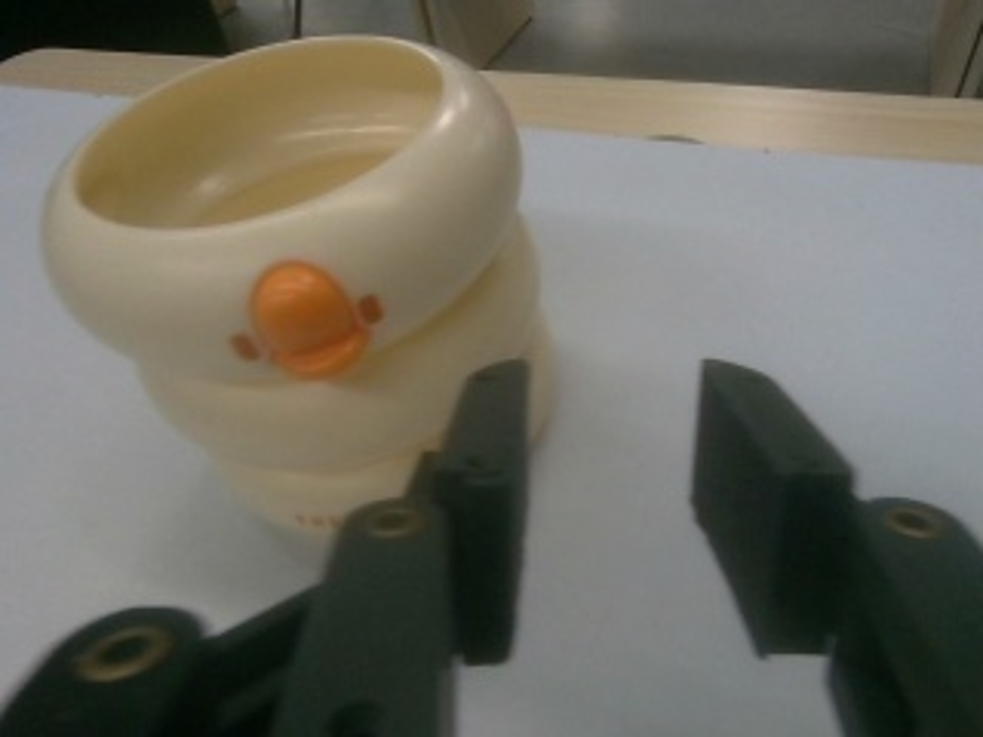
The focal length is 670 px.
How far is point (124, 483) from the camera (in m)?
0.210
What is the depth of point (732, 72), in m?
1.743
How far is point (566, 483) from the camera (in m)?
0.193
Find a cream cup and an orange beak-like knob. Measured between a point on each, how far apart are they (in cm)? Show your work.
Cream cup: pixel (305, 271), depth: about 11.5 cm
Orange beak-like knob: pixel (302, 317), depth: about 11.7 cm
Difference in the image plane: about 0.8 cm
Depth difference = 11.7 - 11.5 = 0.2 cm
Total distance = sqrt(difference in the image plane^2 + depth difference^2) = sqrt(0.8^2 + 0.2^2) = 0.8 cm
